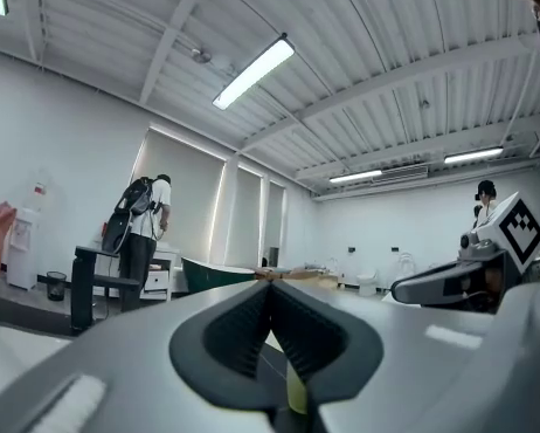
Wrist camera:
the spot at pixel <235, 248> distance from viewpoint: 3.49m
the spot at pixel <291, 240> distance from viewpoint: 4.51m
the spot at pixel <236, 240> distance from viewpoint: 3.52m
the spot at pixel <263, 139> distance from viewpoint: 2.84m
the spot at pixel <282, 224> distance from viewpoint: 4.52m
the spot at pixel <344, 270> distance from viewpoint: 4.53m
